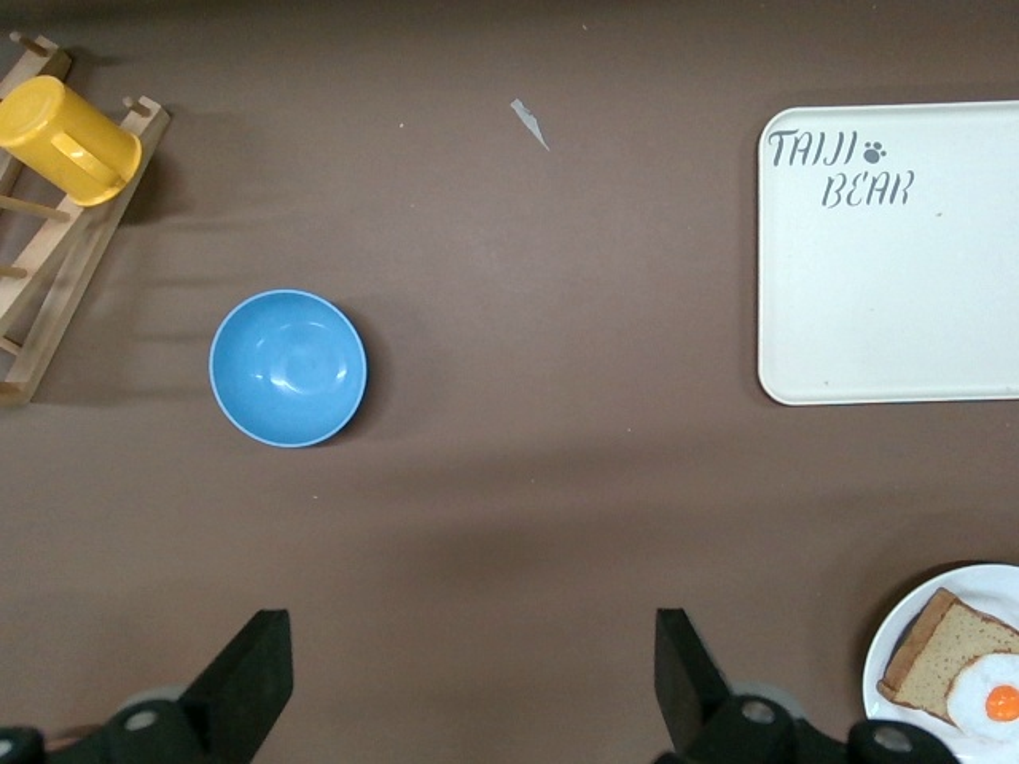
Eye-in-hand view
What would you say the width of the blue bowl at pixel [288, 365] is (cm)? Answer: 13.0 cm
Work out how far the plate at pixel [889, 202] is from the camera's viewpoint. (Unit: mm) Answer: 551 mm
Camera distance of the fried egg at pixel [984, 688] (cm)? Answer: 55.2 cm
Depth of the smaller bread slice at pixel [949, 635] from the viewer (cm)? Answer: 54.8 cm
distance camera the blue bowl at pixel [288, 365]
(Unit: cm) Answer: 56.0 cm
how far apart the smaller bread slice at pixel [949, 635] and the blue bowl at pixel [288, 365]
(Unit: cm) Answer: 64.3 cm
